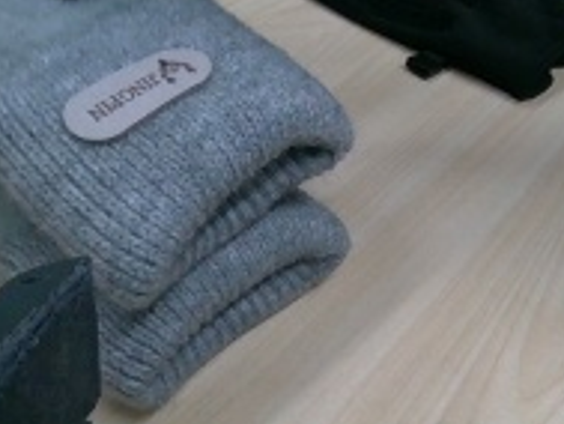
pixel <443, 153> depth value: 25.7cm
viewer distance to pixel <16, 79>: 15.8cm
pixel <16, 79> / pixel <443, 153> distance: 16.2cm
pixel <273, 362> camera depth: 18.5cm
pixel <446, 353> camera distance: 19.0cm
